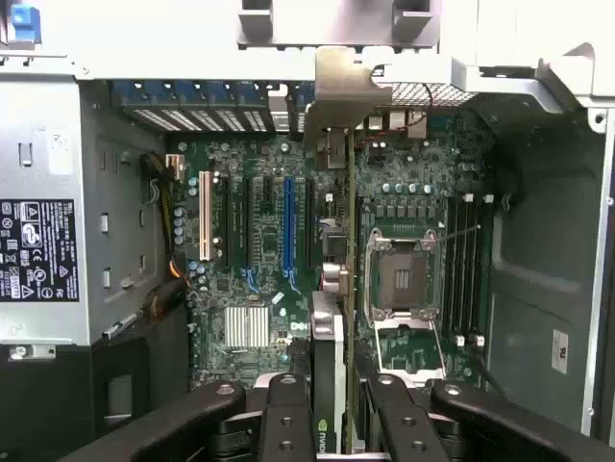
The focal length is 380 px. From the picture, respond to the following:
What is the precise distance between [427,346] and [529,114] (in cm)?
24.2

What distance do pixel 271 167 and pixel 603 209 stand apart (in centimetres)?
26.9

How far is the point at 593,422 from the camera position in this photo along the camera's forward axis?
250 mm

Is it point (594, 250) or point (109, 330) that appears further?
point (109, 330)

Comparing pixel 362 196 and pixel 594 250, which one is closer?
pixel 594 250

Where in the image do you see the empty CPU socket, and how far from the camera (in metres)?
[399,273], 0.388 metres

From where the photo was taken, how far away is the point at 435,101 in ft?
1.041

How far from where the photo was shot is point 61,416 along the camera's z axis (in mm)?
237

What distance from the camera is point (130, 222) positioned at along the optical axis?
0.989 feet

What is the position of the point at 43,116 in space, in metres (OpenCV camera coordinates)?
(-0.158, -0.071, 0.225)

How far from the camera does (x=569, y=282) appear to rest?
0.883 feet

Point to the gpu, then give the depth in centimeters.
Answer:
[329,337], 13.2 centimeters

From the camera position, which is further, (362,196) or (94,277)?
(362,196)

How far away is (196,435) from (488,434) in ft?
0.228

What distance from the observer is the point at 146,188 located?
0.332 metres

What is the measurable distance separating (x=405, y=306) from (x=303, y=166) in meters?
0.176

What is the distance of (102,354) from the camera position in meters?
0.244

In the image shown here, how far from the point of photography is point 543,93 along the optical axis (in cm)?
24.3

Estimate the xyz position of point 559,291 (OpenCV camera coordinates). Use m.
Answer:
(0.190, 0.042, 0.282)
